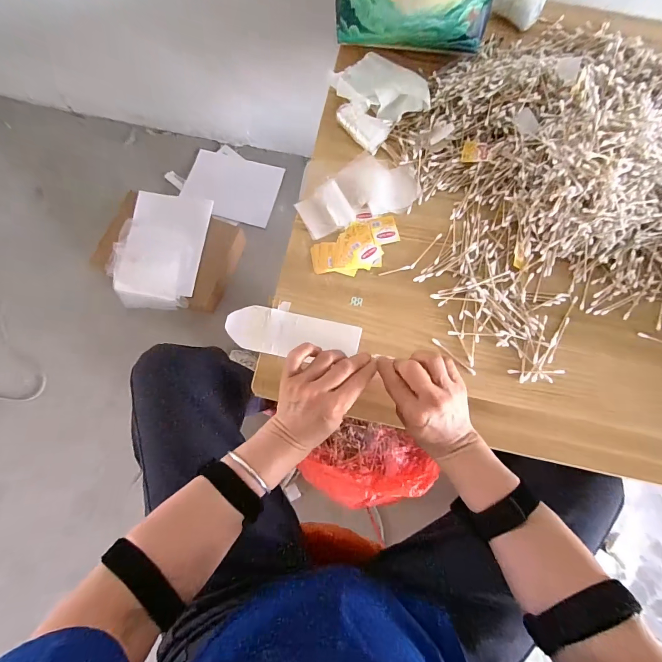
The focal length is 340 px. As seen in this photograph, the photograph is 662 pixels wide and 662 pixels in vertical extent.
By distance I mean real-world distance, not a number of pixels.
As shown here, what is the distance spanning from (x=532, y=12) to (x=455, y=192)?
35.5 centimetres

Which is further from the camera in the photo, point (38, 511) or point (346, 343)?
point (38, 511)

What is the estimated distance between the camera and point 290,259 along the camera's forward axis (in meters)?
0.527

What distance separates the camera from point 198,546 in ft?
1.050

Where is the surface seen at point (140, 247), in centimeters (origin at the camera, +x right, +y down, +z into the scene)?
(-66.2, -29.1, 118.7)

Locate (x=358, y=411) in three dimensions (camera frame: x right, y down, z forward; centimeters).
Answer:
(6.9, 20.5, 87.4)

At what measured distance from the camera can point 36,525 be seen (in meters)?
1.365

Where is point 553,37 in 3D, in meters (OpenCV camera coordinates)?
(0.394, -0.521, 0.607)

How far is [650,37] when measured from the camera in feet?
2.077

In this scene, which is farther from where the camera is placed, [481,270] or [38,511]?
[38,511]

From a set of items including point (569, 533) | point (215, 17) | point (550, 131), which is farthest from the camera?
point (215, 17)

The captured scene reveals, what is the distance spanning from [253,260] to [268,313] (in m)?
0.794

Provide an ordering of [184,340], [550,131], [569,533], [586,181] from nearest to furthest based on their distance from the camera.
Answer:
[569,533], [586,181], [550,131], [184,340]

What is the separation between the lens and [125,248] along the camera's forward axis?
122.0 cm

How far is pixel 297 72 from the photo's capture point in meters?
1.160

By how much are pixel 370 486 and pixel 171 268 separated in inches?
35.76

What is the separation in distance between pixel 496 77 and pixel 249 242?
0.897 meters

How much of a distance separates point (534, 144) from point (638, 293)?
274 mm

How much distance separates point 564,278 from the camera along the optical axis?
0.522 meters

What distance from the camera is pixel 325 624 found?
0.402 meters

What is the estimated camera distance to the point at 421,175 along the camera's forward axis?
0.551m

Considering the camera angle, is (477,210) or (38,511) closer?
(477,210)

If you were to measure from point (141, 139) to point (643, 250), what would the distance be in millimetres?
1824
